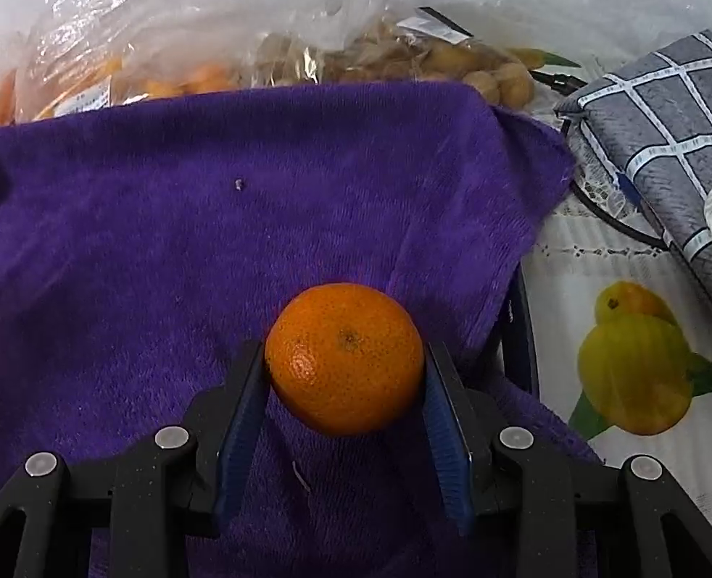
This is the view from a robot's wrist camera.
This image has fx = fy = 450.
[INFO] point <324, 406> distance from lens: 10.4 centimeters
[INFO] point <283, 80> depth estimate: 22.1 centimeters
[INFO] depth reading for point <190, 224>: 19.2 centimeters
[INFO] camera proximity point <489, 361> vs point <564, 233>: point <489, 361>
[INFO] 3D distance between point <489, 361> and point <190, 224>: 14.1 centimeters
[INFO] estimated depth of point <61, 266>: 18.4 centimeters
